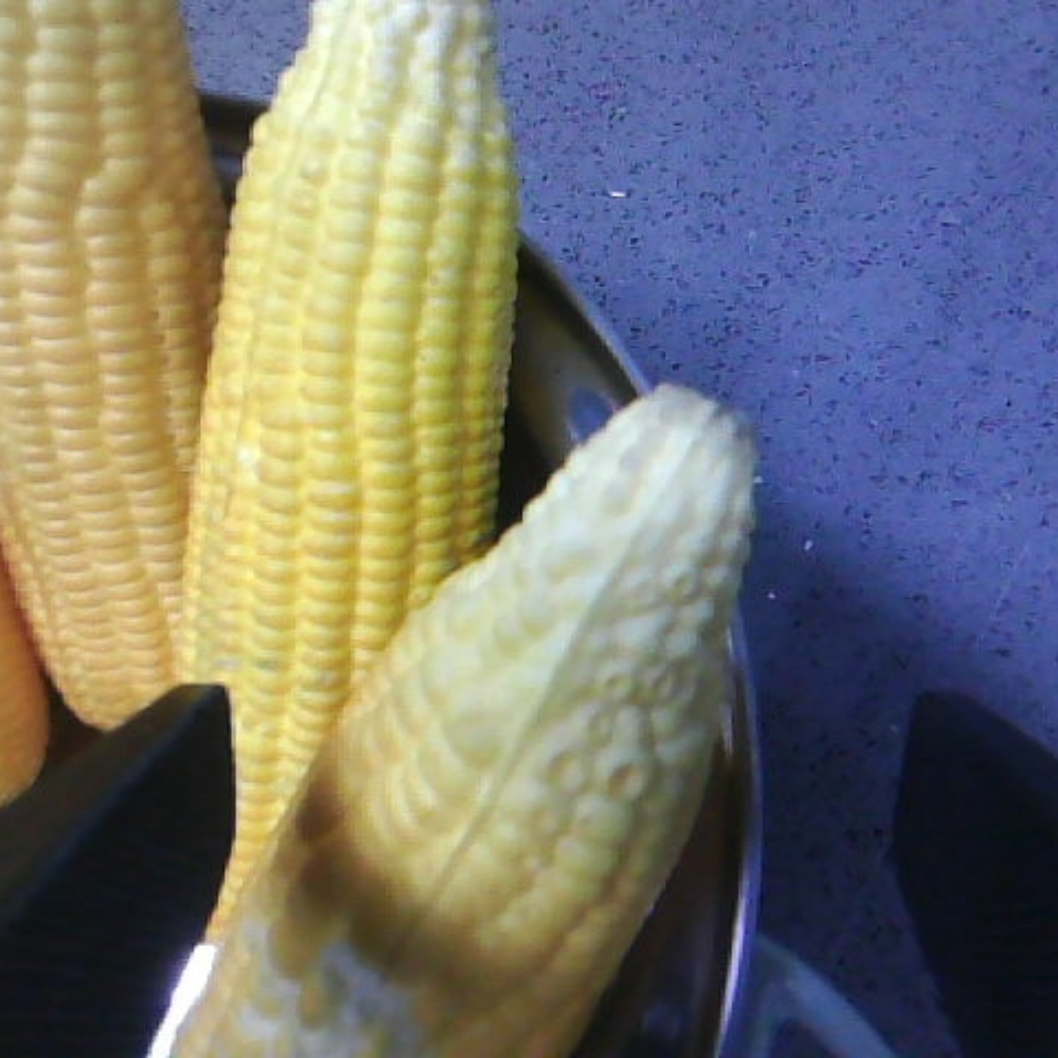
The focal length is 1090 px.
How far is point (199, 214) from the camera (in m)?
0.174
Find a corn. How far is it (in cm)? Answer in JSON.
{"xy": [360, 369], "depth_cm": 15.5}
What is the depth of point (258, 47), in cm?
39.4
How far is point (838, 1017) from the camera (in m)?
0.154
